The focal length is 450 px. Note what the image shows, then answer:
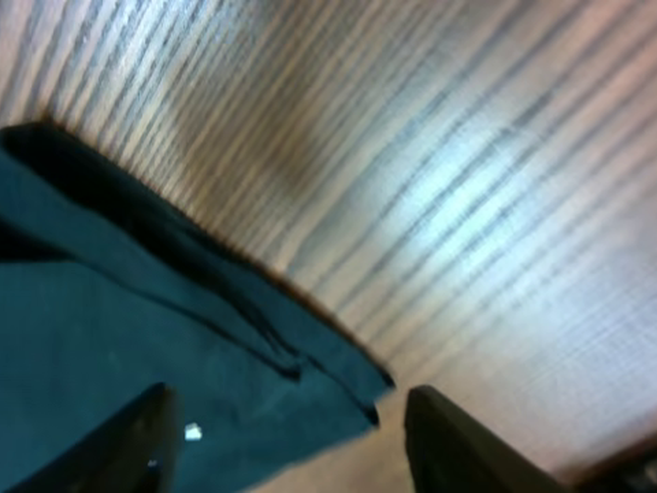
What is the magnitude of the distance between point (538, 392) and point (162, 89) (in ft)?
0.59

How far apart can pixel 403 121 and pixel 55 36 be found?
8.9 centimetres

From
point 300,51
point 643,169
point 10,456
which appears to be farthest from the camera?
point 10,456

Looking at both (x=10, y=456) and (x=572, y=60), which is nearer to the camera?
(x=572, y=60)

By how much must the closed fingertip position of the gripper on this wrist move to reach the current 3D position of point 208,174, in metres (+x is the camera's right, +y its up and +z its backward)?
(-0.025, 0.055, -0.028)

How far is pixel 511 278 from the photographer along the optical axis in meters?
0.15

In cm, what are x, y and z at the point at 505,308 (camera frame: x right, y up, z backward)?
(6.2, -2.2, -16.1)

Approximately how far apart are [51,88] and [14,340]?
88 mm

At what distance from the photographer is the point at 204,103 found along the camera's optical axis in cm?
11.2

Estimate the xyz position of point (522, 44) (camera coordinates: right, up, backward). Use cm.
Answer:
(4.7, 5.0, -11.2)

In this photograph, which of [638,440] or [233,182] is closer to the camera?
[233,182]

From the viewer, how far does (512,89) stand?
11.8 centimetres

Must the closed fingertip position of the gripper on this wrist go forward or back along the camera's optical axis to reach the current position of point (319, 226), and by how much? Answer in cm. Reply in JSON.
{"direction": "forward", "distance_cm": 4.1}

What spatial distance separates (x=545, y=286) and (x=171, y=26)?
0.459ft

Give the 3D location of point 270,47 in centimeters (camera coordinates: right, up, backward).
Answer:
(-1.4, 4.8, -10.6)

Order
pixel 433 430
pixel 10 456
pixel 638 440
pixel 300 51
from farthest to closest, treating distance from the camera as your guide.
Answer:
pixel 638 440, pixel 10 456, pixel 300 51, pixel 433 430

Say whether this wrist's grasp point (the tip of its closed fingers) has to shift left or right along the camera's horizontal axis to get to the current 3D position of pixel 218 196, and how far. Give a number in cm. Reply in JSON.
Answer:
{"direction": "left", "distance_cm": 2.4}

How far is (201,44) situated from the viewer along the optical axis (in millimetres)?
104

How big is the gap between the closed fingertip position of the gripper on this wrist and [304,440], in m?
0.10

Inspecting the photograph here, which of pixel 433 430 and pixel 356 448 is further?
pixel 356 448

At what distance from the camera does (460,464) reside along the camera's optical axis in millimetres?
69

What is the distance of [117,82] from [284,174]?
49 mm

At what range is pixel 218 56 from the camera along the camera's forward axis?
0.11 meters

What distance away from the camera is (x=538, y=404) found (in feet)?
0.64

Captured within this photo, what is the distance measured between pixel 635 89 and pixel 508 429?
0.478 ft

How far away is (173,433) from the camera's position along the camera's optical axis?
0.294 feet

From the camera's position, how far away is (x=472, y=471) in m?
0.07
